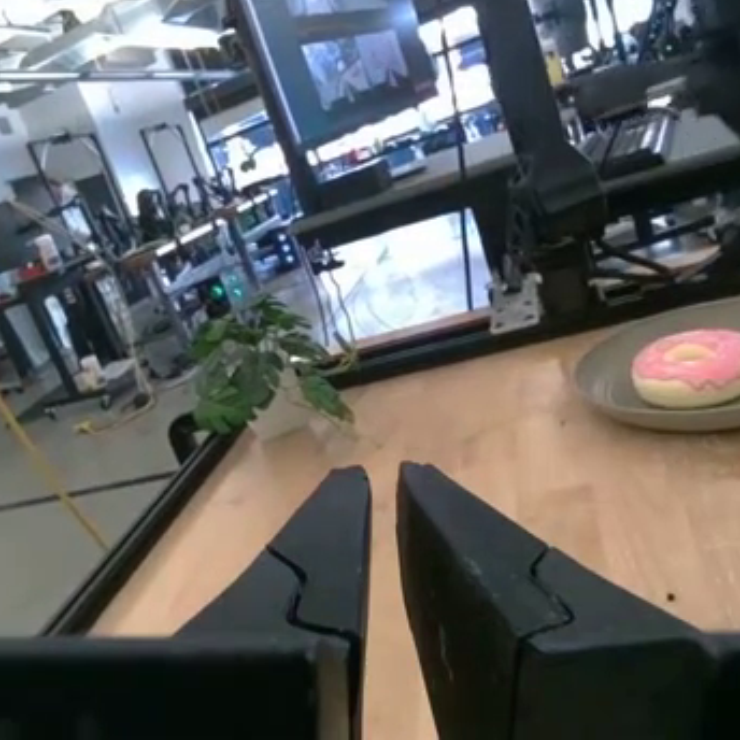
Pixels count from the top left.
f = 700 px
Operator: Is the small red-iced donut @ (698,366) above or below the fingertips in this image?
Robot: above
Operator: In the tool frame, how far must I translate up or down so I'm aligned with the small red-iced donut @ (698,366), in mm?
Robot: down 103 millimetres
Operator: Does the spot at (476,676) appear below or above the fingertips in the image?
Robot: below
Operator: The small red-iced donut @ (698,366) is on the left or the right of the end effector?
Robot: right
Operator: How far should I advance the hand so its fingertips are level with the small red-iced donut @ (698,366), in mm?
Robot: 325 millimetres
